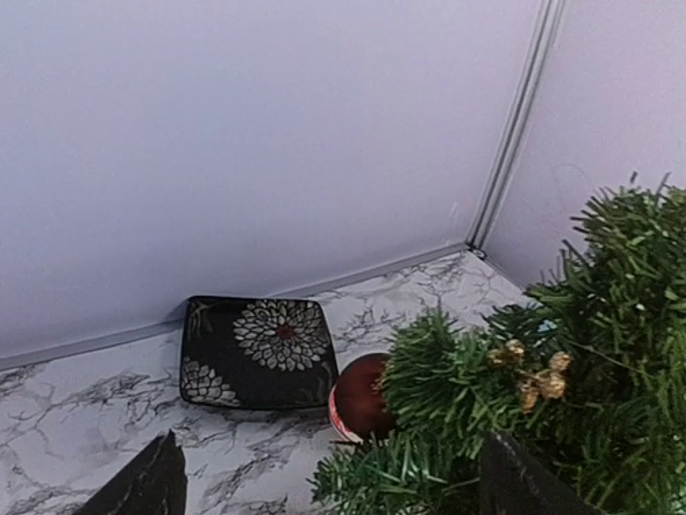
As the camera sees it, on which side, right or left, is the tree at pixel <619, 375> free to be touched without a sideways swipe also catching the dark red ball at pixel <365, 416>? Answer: right
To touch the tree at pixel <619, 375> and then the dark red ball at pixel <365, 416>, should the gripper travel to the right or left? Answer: left
